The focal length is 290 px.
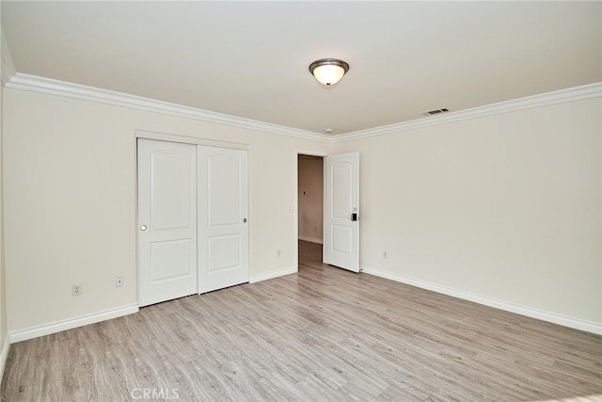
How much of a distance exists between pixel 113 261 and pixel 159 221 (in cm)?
64

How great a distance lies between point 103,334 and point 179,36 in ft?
9.20

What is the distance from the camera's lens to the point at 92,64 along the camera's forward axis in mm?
2465

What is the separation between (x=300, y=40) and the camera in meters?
2.07

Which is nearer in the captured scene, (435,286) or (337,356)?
(337,356)

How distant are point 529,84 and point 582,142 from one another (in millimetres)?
843

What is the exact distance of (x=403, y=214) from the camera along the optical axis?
4.53m

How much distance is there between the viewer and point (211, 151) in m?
4.05

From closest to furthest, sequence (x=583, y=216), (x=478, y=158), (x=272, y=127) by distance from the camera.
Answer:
(x=583, y=216) < (x=478, y=158) < (x=272, y=127)

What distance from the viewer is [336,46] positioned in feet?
7.04

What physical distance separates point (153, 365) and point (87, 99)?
105 inches

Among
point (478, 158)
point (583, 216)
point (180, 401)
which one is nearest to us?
point (180, 401)

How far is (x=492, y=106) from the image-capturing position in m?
3.52

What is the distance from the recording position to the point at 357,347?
2.69m

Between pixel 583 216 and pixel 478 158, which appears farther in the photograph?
pixel 478 158

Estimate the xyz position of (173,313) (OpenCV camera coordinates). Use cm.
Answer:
(-146, 129, 337)

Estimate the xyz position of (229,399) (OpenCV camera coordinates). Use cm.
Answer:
(-50, 137, 204)

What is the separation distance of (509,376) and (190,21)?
341 cm

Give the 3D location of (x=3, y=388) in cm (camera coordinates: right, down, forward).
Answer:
(-212, 133, 210)

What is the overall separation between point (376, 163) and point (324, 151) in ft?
3.44

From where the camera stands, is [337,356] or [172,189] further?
[172,189]

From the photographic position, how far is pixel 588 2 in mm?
1677

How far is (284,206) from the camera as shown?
16.0ft
